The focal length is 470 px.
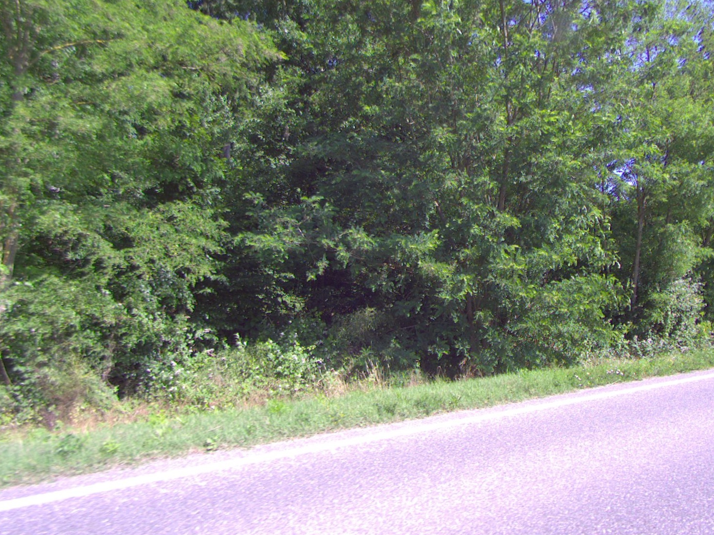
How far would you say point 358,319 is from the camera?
10.2 m

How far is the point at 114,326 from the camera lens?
363 inches

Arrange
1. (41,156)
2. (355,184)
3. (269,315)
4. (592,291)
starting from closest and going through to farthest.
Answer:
(41,156), (592,291), (355,184), (269,315)

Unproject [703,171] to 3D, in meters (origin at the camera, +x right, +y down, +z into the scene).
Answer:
(9.56, -2.54, 12.75)

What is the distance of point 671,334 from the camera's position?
12843mm

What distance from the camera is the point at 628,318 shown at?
1341 centimetres

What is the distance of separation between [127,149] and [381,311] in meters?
6.08

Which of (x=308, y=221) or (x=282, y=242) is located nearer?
(x=282, y=242)

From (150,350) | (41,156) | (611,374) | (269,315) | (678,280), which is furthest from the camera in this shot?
(678,280)

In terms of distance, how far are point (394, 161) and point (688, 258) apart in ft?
32.7

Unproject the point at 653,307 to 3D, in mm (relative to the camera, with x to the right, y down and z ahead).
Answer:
(8201, 1060, 12829)

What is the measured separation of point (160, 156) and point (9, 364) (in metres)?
4.27

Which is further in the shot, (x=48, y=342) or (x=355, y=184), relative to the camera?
(x=355, y=184)

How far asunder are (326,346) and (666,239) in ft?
32.3

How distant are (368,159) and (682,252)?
906cm

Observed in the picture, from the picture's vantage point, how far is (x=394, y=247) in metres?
8.47

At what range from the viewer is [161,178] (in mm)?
9507

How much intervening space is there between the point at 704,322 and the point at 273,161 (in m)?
14.0

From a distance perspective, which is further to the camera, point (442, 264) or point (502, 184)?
point (502, 184)

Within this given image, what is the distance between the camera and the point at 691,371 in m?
7.66

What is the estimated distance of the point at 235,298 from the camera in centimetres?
1120

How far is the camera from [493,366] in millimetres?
10083

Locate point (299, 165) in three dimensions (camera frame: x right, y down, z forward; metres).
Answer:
(-1.56, -2.65, 12.99)
